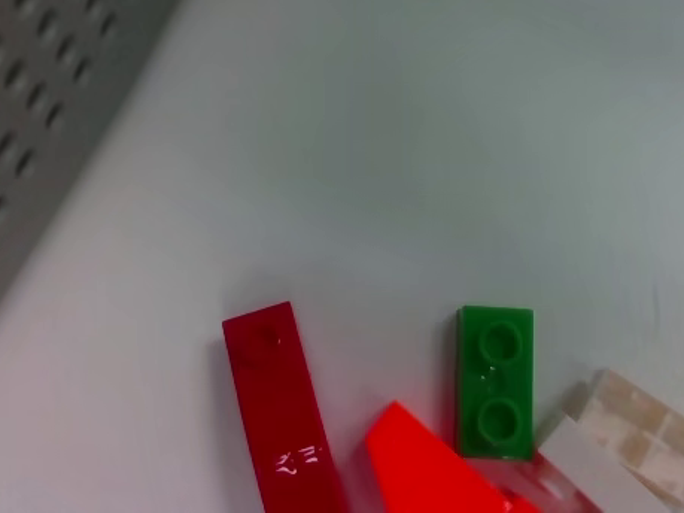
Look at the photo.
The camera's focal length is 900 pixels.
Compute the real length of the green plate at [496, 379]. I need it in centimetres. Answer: About 3.0 centimetres.
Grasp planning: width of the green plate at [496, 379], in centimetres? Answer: I'd estimate 1.6 centimetres.
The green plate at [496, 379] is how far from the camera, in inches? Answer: 7.5 inches.
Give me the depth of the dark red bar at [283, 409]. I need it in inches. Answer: Looks like 7.2 inches.
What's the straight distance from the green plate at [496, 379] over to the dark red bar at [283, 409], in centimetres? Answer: Roughly 4.4 centimetres in a straight line.
